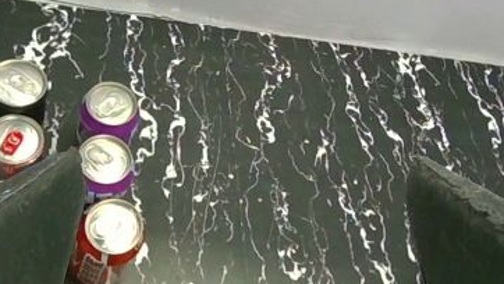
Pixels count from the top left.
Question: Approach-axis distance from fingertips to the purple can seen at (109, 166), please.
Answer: 21.4 cm

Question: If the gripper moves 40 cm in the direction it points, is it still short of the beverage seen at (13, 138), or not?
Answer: Nope

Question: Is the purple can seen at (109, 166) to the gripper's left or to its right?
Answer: Left

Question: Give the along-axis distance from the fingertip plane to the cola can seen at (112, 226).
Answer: 15.3 cm

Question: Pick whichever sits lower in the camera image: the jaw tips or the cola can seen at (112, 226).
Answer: The cola can seen at (112, 226)

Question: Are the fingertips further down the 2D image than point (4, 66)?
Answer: Yep

